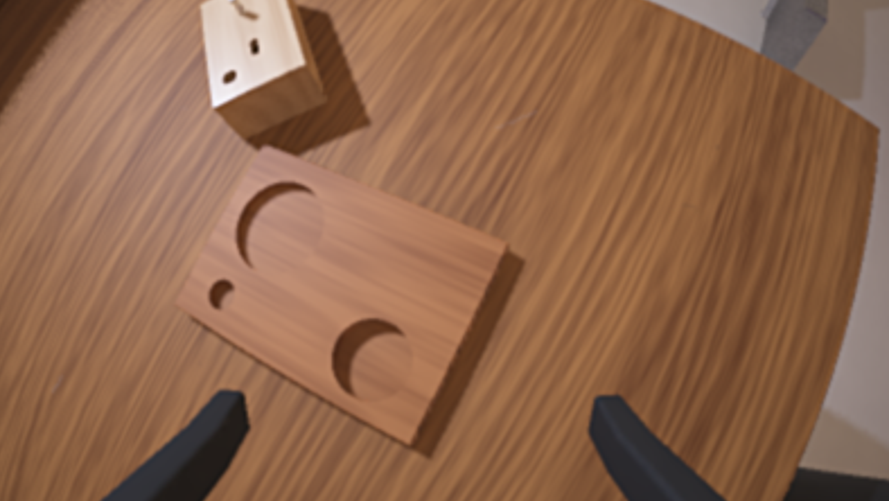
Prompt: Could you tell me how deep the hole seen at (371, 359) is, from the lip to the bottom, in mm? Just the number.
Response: 8

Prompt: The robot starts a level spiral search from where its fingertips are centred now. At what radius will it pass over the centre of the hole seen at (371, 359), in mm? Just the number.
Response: 35

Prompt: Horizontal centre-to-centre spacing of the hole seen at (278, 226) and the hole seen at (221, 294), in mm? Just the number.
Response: 40

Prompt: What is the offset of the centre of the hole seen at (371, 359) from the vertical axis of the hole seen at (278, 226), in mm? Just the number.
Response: 74

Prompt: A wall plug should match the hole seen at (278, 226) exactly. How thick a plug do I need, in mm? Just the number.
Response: 44

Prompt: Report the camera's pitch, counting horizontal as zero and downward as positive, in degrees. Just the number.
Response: 71

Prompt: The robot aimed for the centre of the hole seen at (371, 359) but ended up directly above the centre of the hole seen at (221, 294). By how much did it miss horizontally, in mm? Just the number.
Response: 76

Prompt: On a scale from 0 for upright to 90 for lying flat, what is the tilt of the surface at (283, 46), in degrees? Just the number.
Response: 90

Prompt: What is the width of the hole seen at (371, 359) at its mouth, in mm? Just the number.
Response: 33

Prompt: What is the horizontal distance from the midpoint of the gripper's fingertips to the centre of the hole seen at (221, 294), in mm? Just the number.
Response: 110

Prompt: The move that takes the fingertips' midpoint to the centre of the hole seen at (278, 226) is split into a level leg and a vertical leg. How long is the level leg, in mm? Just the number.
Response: 108

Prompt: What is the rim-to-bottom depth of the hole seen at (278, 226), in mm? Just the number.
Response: 5

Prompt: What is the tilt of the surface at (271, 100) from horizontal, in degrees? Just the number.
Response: 90

